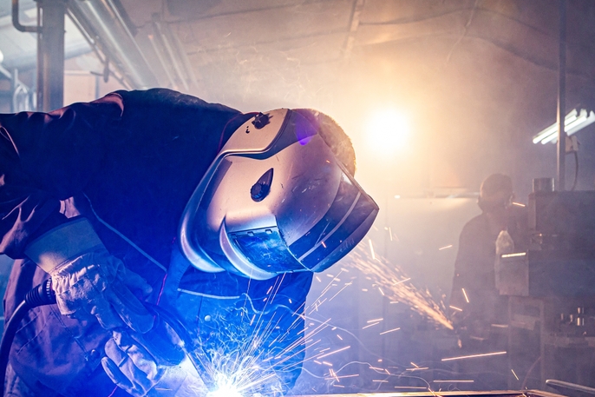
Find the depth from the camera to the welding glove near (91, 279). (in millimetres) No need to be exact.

1008 mm from the camera.

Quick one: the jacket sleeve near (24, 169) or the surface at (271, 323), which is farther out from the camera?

I'd go with the surface at (271, 323).

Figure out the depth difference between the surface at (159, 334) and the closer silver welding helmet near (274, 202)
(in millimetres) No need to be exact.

150 mm, approximately.

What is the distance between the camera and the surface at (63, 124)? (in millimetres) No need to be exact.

Roughly 1092 mm from the viewpoint.

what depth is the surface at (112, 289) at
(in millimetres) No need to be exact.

Somewhere near 1016 mm.

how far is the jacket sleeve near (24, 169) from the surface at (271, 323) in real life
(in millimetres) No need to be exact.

That's roughly 575 mm.

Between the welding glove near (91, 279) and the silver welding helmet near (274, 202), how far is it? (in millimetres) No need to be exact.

approx 348 mm

